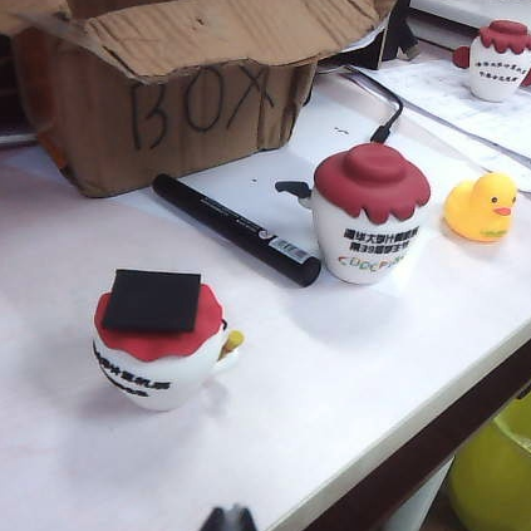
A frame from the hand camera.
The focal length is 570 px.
To help a person at the camera spot the black hat, should I tell them it's left or right of the red cap at 369,214?
left
For a loop over y counting up from 0 in top-left-origin pixel coordinates, which is reached first, the black hat or the red cap at 369,214?
the red cap
Dragging a cursor across the photo from the left edge to the right edge, which would it pass first, the red cap at 369,214 or the black hat?
the black hat
